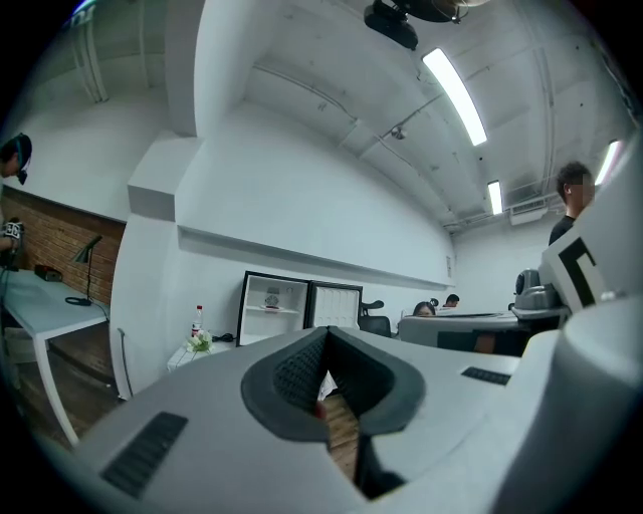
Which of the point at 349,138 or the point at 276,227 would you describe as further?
the point at 349,138

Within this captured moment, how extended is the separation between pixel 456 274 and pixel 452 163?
121.33 inches

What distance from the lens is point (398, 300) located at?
2007 mm

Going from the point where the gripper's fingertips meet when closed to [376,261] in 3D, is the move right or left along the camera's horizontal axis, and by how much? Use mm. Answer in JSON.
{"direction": "right", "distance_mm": 603}

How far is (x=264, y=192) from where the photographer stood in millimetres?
1138

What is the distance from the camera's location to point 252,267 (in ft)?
3.766

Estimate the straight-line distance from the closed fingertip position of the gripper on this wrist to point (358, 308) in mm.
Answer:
1000

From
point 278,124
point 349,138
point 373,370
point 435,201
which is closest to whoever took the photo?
point 373,370

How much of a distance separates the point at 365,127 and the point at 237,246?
1.874m

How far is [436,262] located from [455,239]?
1795mm

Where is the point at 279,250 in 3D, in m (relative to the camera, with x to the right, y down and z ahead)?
(-0.352, -0.043, 1.200)

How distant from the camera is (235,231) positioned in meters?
0.990

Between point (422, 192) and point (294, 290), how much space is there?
110.38 inches

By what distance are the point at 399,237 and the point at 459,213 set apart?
2.475 meters

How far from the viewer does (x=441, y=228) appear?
3232mm

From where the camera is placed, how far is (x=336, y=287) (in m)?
0.993

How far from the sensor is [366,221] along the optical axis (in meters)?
1.712

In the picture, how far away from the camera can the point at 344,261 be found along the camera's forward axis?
56.94 inches

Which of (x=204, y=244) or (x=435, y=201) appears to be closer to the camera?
(x=204, y=244)

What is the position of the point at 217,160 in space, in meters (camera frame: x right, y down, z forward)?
(-0.850, -0.772, 0.954)

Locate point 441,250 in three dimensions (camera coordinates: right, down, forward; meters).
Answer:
(2.721, -0.121, 2.974)

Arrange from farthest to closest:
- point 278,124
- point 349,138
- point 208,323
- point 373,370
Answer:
point 349,138, point 278,124, point 208,323, point 373,370

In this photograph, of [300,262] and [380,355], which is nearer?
[380,355]

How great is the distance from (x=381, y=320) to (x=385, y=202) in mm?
1572

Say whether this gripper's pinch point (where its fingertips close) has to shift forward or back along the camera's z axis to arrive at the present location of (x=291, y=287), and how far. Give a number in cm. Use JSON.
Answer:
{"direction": "forward", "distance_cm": 100.2}

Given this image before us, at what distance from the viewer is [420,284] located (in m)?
2.404

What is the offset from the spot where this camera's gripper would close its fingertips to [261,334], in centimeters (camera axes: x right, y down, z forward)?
(-43.8, 50.1, 83.8)
